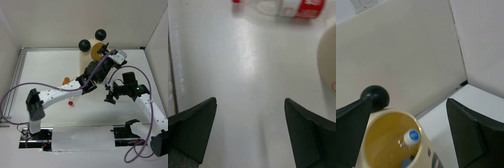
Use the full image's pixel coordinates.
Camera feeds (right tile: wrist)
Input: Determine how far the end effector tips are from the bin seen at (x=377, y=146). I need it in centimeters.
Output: Around 20.7cm
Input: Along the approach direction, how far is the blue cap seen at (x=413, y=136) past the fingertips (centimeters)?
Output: Around 2.1cm
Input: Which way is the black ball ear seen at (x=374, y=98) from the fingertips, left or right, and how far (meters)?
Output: Left 0.085m
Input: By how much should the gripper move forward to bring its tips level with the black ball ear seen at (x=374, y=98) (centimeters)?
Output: Around 9.3cm
